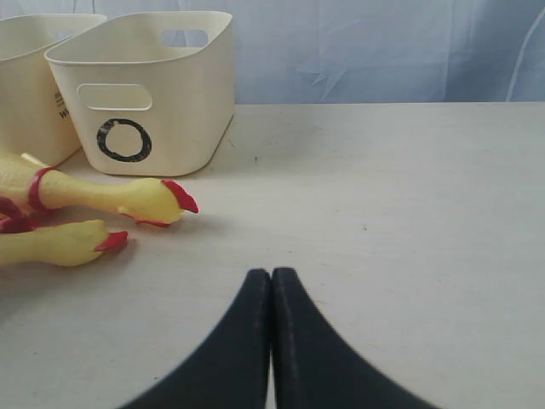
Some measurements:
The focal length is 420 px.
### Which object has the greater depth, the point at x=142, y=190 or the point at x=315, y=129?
The point at x=315, y=129

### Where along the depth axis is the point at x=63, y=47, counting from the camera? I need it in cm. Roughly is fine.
Approx. 48cm

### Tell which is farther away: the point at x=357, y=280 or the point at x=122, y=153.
The point at x=122, y=153

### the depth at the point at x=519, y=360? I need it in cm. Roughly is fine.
Approx. 29cm

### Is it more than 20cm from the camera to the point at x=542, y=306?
Yes

